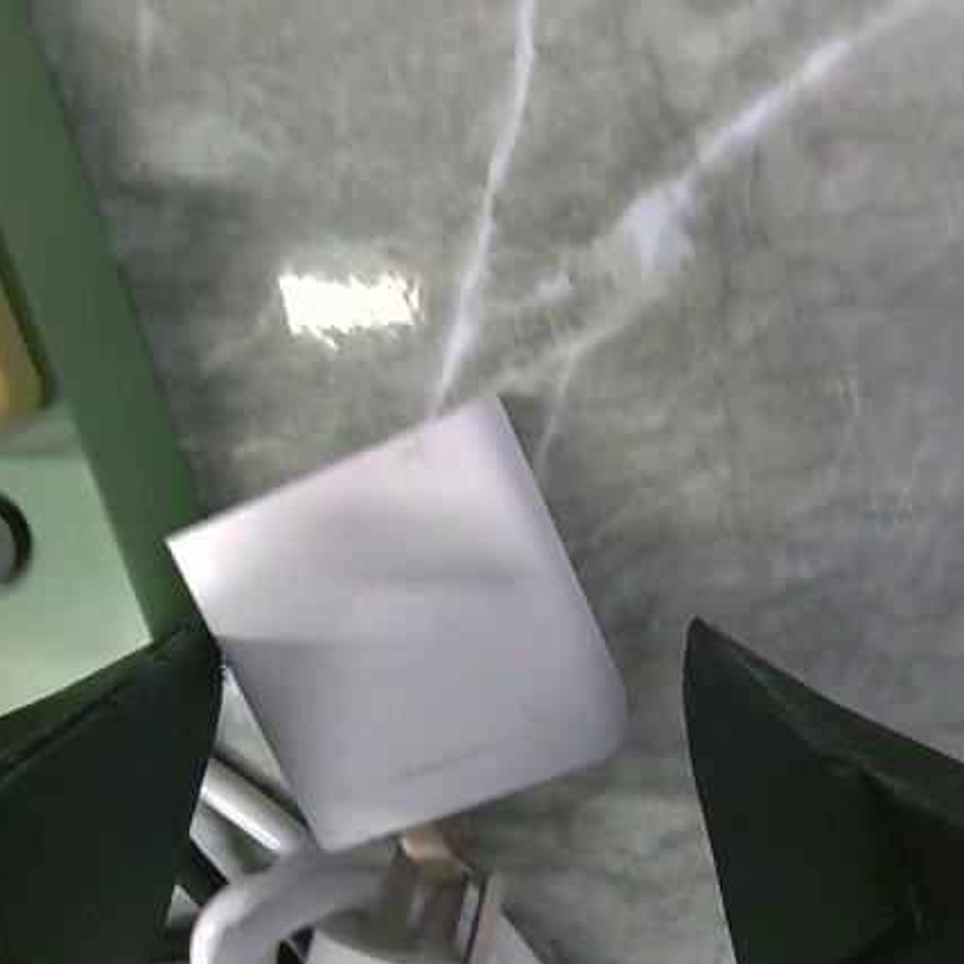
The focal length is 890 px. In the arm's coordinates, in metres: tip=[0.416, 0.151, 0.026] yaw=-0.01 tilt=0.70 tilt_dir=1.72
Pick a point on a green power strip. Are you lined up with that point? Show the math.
Green power strip: pixel (77, 486)
Spot straight below the gripper: (445, 647)
Error right in the image ≈ -0.053 m
Error up in the image ≈ 0.028 m
Image right, in the arm's axes = (cos(yaw), sin(yaw)) = (cos(-0.01), sin(-0.01)) = (1.000, -0.010)
Image up, in the arm's axes = (-sin(yaw), cos(yaw)) = (0.010, 1.000)
Move = error right × image right + error up × image up = -0.053 × (1.000, -0.010) + 0.028 × (0.010, 1.000) = (-0.053, 0.029) m
Target = tip + move = (0.416, 0.151) + (-0.053, 0.029) = (0.363, 0.180) m
Distance to move = √((-0.053)² + 0.029²) = 0.060 m
Lined up (within 0.02 m)? 0.060 ≥ 0.02, so no
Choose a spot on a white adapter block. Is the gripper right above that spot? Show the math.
White adapter block: pixel (398, 621)
Spot straight below the gripper: (445, 647)
Error right in the image ≈ -0.003 m
Error up in the image ≈ 0.010 m
Image right, in the arm's axes = (cos(yaw), sin(yaw)) = (cos(-0.01), sin(-0.01)) = (1.000, -0.010)
Image up, in the arm's axes = (-sin(yaw), cos(yaw)) = (0.010, 1.000)
Move = error right × image right + error up × image up = -0.003 × (1.000, -0.010) + 0.010 × (0.010, 1.000) = (-0.003, 0.010) m
Target = tip + move = (0.416, 0.151) + (-0.003, 0.010) = (0.413, 0.161) m
Distance to move = √((-0.003)² + 0.010²) = 0.010 m
Lined up (within 0.02 m)? 0.010 < 0.02, so yes
